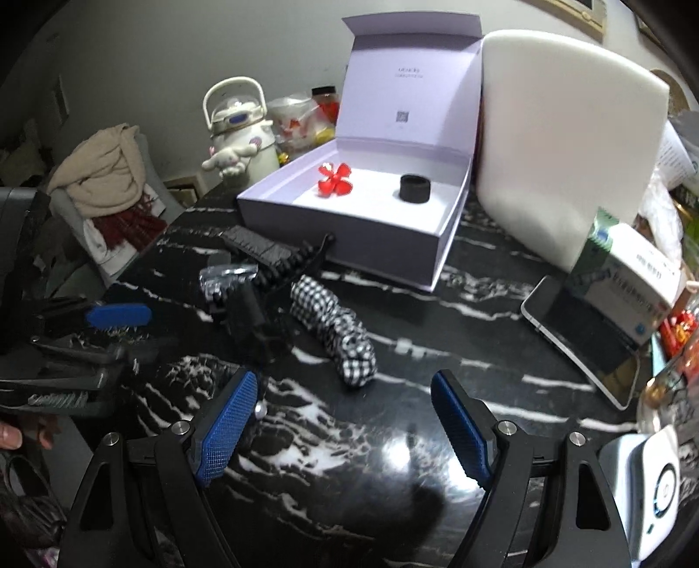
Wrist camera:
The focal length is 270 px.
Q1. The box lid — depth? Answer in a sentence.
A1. Relative to the camera, the box lid sits at a depth of 30.3cm.

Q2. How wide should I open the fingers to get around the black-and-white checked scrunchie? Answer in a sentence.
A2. The black-and-white checked scrunchie has a width of 3.3cm.

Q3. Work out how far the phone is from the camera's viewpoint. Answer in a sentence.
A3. The depth of the phone is 18.0cm.

